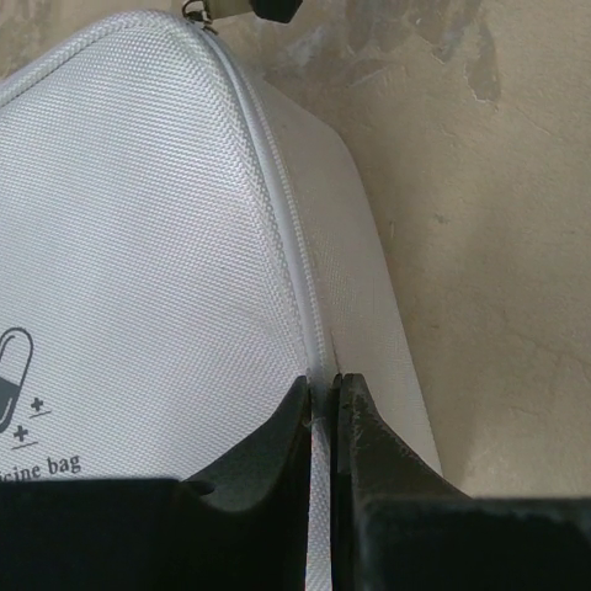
Operator: What forward advance puts the fingertips level with the pill logo? Answer in centimeters.
Robot: 3.2
Operator: Sideways, where's the pill logo compared to the fingertips? Answer in centimeters.
Robot: 12.3 to the left
